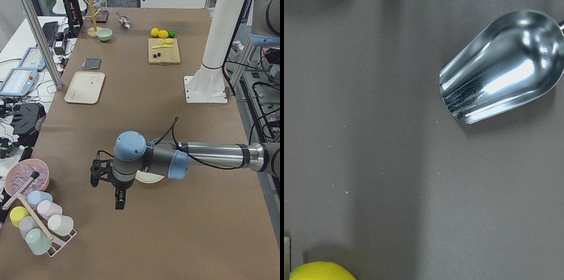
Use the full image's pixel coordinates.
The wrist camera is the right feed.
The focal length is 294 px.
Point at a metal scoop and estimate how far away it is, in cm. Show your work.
Position in the image: (504, 63)
Opposite edges: (500, 16), (559, 79)
Size in the image = √((559 − 500)² + (79 − 16)²) = 86 px
Physical size ≈ 9.5 cm
Distance from the camera = focal length × physical size / size in the image = 294 × 9.5 / 86 = 32.5 cm
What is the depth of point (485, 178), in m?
0.368
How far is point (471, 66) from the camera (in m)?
0.340
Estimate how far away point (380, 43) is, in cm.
36.7
